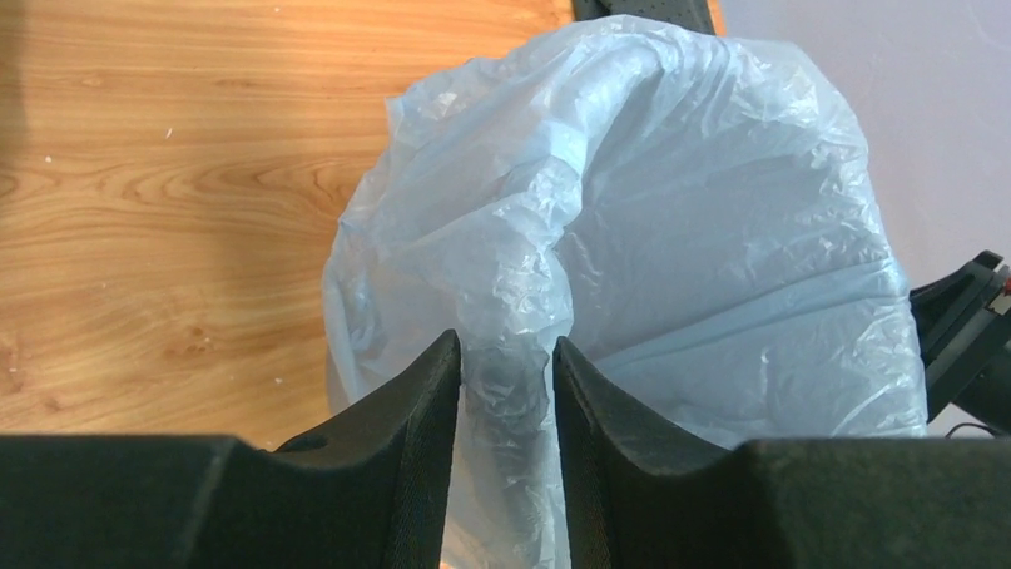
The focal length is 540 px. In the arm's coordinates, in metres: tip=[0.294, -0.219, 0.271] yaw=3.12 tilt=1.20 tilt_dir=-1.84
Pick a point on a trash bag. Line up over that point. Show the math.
Trash bag: at (611, 198)
Going straight down, the gripper lands at: (503, 341)
Offset right in the picture ~ 0.132 m
Offset up in the picture ~ 0.105 m
Picture right, in the arm's axes = (cos(yaw), sin(yaw)) = (cos(3.12), sin(3.12)) = (-1.000, 0.022)
Picture up, in the arm's axes = (-sin(yaw), cos(yaw)) = (-0.022, -1.000)
Move = offset right * picture right + offset up * picture up = 0.132 * (-1.000, 0.022) + 0.105 * (-0.022, -1.000) = (-0.134, -0.102) m
Goal = tip + move = (0.294, -0.219) + (-0.134, -0.102) = (0.160, -0.321) m
Distance to move = sqrt((-0.134)**2 + (-0.102)**2) = 0.168 m
Lined up before the move (within 0.02 m)? 0.168 >= 0.02, so no
